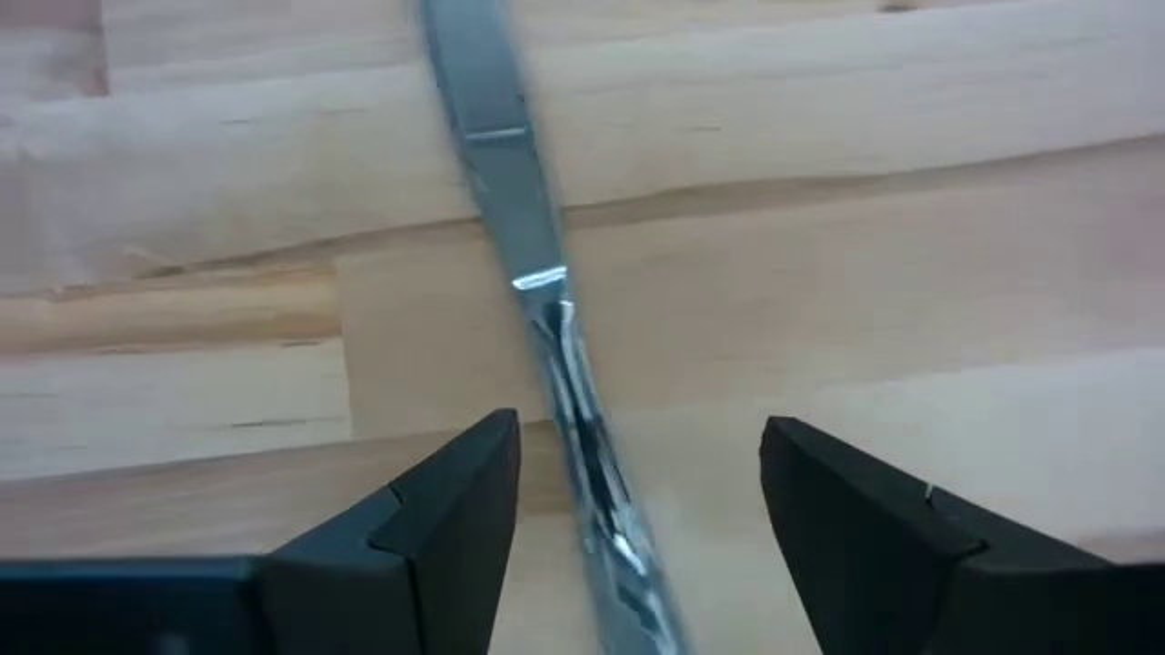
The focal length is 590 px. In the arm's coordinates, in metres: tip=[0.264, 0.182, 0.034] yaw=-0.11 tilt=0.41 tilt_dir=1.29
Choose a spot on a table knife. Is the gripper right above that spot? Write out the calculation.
Table knife: at (528, 255)
Spot straight below the gripper: (620, 420)
Gap right in the picture: about -0.022 m
Gap up in the picture: about 0.039 m
Picture right, in the arm's axes = (cos(yaw), sin(yaw)) = (cos(-0.11), sin(-0.11)) = (0.994, -0.110)
Picture up, in the arm's axes = (-sin(yaw), cos(yaw)) = (0.110, 0.994)
Move = gap right * picture right + gap up * picture up = -0.022 * (0.994, -0.110) + 0.039 * (0.110, 0.994) = (-0.018, 0.041) m
Target = tip + move = (0.264, 0.182) + (-0.018, 0.041) = (0.246, 0.223) m
Distance to move = sqrt((-0.018)^2 + 0.041^2) = 0.045 m
Lined up (within 0.02 m)? 0.045 >= 0.02, so no
